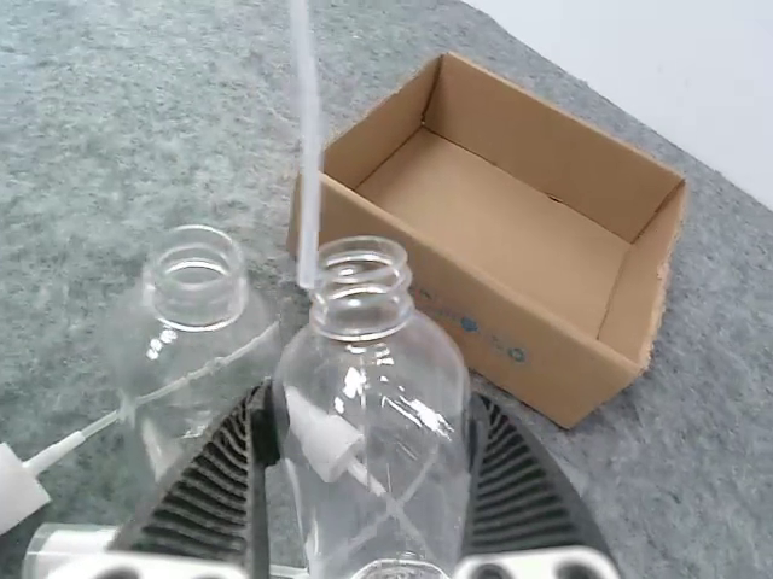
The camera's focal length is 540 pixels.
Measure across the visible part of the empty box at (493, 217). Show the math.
Actual size ≈ 16.2 cm
Opposite edges: (353, 127), (659, 325)
Apparent size = √((659 − 353)² + (325 − 127)²) = 364 px
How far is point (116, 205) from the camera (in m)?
0.252
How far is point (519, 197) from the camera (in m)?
0.323
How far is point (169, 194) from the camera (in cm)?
26.4
